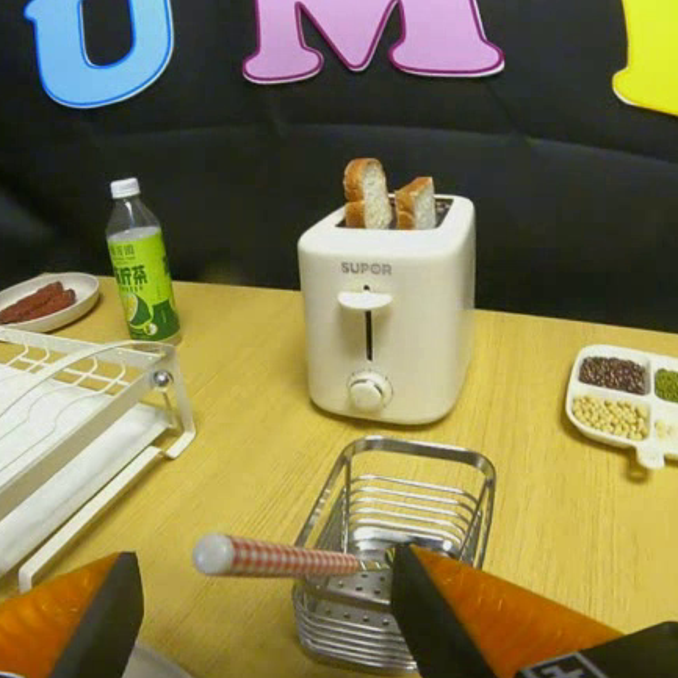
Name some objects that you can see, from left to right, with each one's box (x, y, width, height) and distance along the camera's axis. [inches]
- green plastic bottle: [106, 179, 76, 164]; 20.1 in
- white toaster: [298, 196, 176, 228]; 13.7 in
- bread slice: [343, 158, 52, 71]; 15.9 in
- bread slice: [393, 175, 44, 54]; 15.0 in

